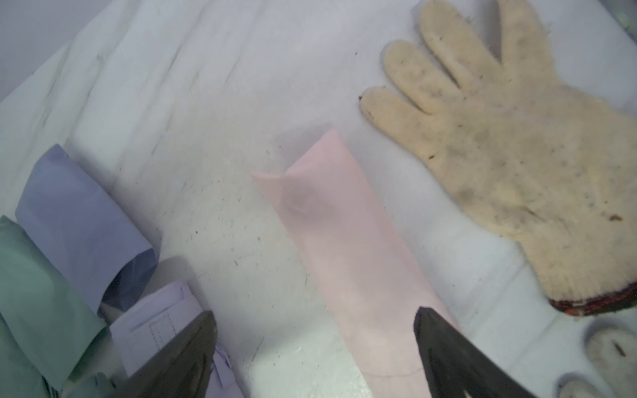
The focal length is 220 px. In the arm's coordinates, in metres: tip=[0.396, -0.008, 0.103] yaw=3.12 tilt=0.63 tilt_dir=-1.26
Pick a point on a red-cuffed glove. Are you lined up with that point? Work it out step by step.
Red-cuffed glove: pixel (499, 155)
Spot straight below the gripper: (340, 278)
Error right in the image ~ 0.108 m
Error up in the image ~ 0.083 m
Image right, in the arm's axes = (cos(yaw), sin(yaw)) = (cos(3.12), sin(3.12)) = (-1.000, 0.022)
Image up, in the arm's axes = (-sin(yaw), cos(yaw)) = (-0.022, -1.000)
Move = error right * image right + error up * image up = 0.108 * (-1.000, 0.022) + 0.083 * (-0.022, -1.000) = (-0.110, -0.081) m
New position = tip + move = (0.396, -0.008) + (-0.110, -0.081) = (0.286, -0.089) m
Length of the move = sqrt((-0.110)**2 + (-0.081)**2) = 0.137 m
Lined up (within 0.02 m)? 0.137 >= 0.02, so no
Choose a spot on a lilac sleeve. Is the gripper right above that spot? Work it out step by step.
Lilac sleeve: pixel (79, 224)
Spot straight below the gripper: (340, 278)
Error right in the image ~ -0.247 m
Error up in the image ~ 0.038 m
Image right, in the arm's axes = (cos(yaw), sin(yaw)) = (cos(3.12), sin(3.12)) = (-1.000, 0.022)
Image up, in the arm's axes = (-sin(yaw), cos(yaw)) = (-0.022, -1.000)
Move = error right * image right + error up * image up = -0.247 * (-1.000, 0.022) + 0.038 * (-0.022, -1.000) = (0.246, -0.043) m
New position = tip + move = (0.396, -0.008) + (0.246, -0.043) = (0.642, -0.051) m
Length of the move = sqrt(0.246**2 + (-0.043)**2) = 0.250 m
Lined up (within 0.02 m)? 0.250 >= 0.02, so no
